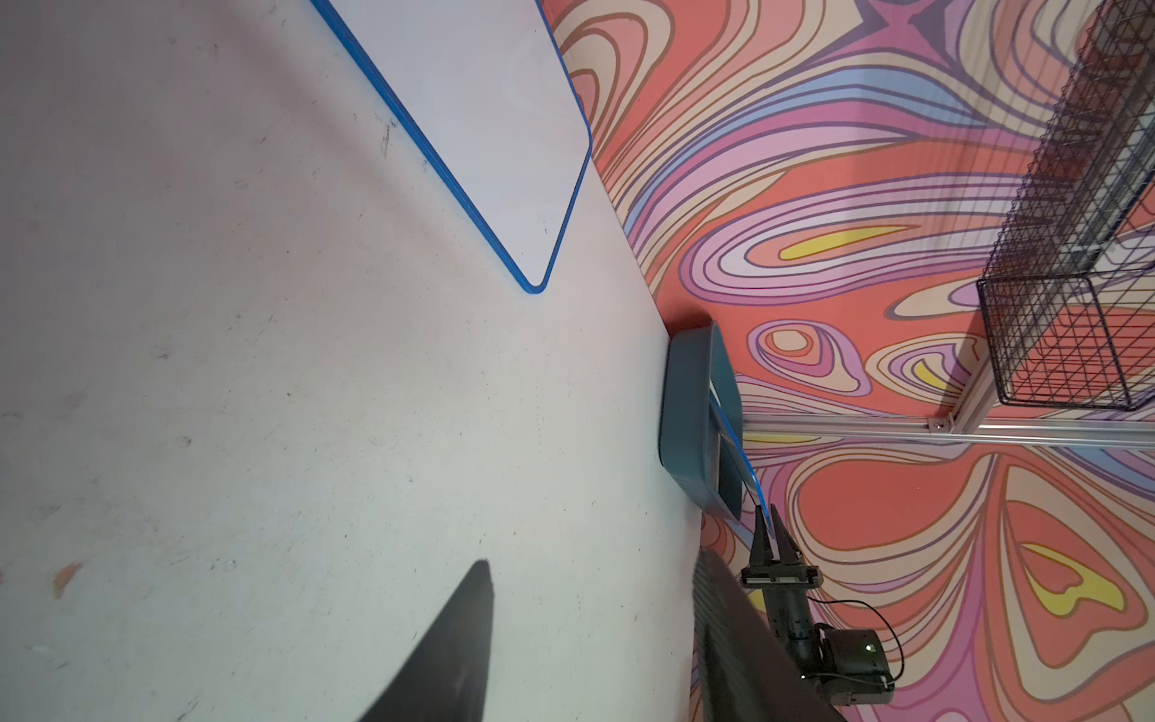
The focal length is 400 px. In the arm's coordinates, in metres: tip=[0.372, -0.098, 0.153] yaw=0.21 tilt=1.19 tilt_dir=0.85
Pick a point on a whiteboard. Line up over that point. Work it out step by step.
Whiteboard: pixel (463, 66)
Spot straight below the gripper: (264, 516)
Gap right in the picture ≈ 0.093 m
Gap up in the picture ≈ 0.248 m
Picture right, in the arm's axes = (cos(yaw), sin(yaw)) = (cos(0.21), sin(0.21)) = (0.978, 0.208)
Picture up, in the arm's axes = (-sin(yaw), cos(yaw)) = (-0.208, 0.978)
Move = gap right × picture right + gap up × picture up = 0.093 × (0.978, 0.208) + 0.248 × (-0.208, 0.978) = (0.039, 0.262) m
New position = tip + move = (0.372, -0.098) + (0.039, 0.262) = (0.411, 0.164) m
Length of the move = √(0.039² + 0.262²) = 0.265 m
Lined up to begin with (within 0.02 m)? 0.265 ≥ 0.02, so no
